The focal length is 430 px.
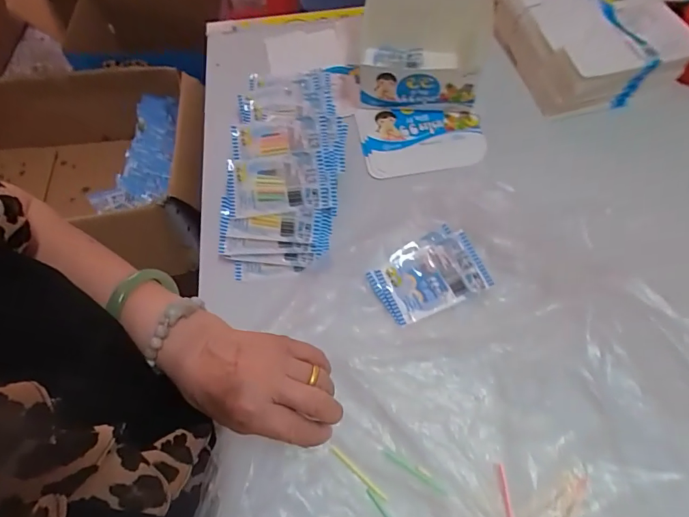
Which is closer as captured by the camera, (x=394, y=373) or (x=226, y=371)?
(x=226, y=371)

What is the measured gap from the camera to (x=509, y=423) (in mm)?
385

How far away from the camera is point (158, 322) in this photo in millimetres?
330

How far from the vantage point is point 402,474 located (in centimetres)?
37.3

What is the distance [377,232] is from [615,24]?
1.275 feet

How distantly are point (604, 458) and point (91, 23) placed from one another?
1.304 metres

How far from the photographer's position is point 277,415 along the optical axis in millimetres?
298

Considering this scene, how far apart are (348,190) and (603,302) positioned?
284mm

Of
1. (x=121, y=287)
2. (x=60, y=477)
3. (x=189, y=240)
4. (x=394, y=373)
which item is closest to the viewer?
(x=60, y=477)

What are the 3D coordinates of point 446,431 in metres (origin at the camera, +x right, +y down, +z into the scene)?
(0.091, 0.156, 0.384)

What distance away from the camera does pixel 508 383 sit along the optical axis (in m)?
0.395

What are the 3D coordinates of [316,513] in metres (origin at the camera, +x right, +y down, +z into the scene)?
(-0.024, 0.217, 0.359)

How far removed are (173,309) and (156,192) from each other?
44.1 centimetres

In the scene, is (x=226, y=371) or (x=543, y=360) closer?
(x=226, y=371)

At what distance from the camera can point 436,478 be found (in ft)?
1.212

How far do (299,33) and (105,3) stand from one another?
707 mm

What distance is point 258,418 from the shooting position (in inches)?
11.50

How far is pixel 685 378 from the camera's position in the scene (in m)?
0.364

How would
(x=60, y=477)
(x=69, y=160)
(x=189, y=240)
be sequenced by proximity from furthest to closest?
1. (x=69, y=160)
2. (x=189, y=240)
3. (x=60, y=477)

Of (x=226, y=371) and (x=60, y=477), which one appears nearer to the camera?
(x=60, y=477)

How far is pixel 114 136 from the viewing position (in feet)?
2.853

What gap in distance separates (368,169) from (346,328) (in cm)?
20.9

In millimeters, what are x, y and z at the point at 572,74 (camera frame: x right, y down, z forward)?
(268, -216, 523)
